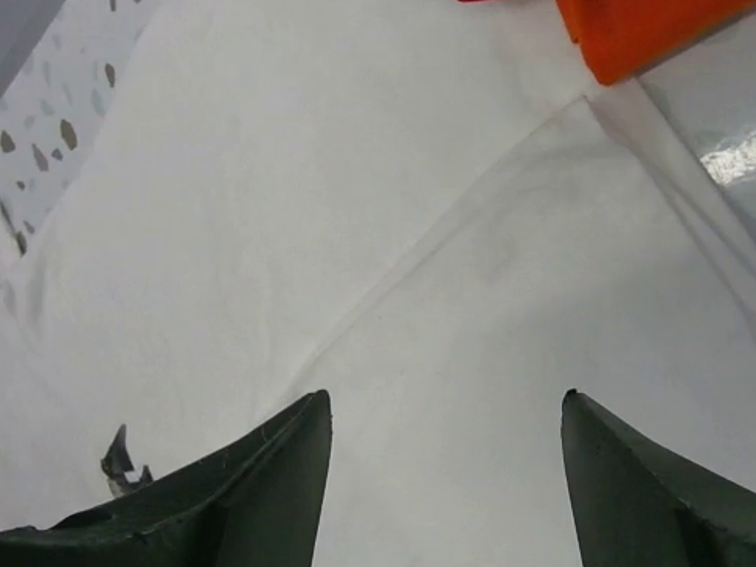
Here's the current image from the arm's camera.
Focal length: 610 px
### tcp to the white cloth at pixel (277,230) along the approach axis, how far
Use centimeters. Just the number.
14.4

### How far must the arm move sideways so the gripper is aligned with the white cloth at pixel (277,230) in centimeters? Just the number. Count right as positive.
-8.2

